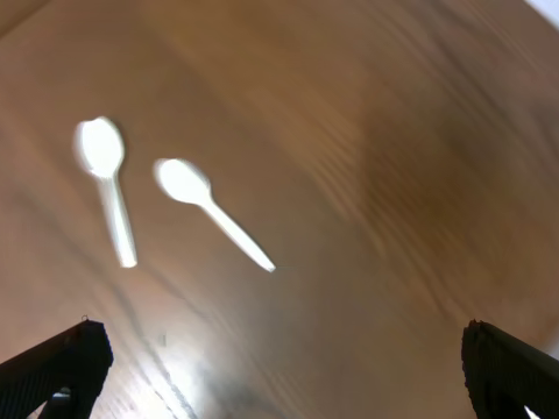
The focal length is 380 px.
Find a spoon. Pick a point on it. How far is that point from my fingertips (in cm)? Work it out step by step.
Where the fingertips would meet: at (277, 344), depth ~ 9.5 cm
Spoon: at (100, 151), depth ~ 42.9 cm
Forward = object depth - fingertip depth = 42.9 - 9.5 = 33.4 cm
Right of the fingertips ~ -20.5 cm
Down from the fingertips ~ -10.0 cm
Total distance = sqrt(forward**2 + right**2 + down**2) = sqrt(33.4**2 + (-20.5)**2 + (-10.0)**2) = 40.4 cm
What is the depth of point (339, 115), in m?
0.437
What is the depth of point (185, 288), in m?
0.402
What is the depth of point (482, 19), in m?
0.458
